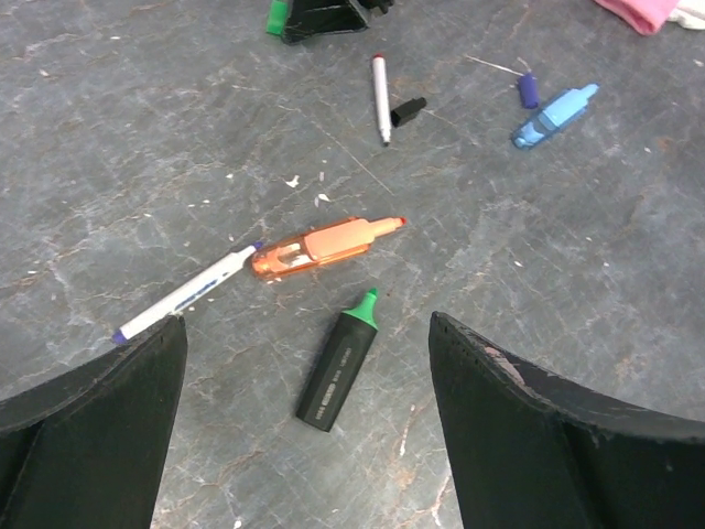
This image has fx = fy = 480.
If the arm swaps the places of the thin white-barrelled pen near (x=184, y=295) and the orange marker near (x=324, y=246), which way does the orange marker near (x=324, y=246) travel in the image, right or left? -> left
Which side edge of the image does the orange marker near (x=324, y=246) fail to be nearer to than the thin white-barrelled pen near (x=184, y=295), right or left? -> left
